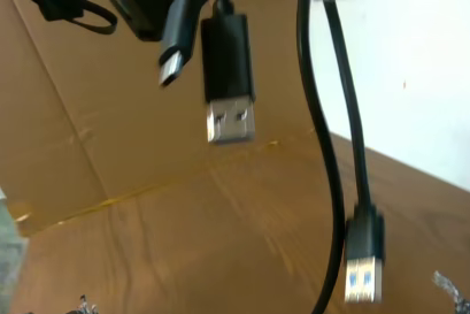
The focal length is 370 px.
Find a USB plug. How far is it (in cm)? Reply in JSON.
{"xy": [224, 29], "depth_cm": 10.8}
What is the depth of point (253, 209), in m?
0.755
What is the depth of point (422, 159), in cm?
72.5
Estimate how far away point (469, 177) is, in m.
0.631
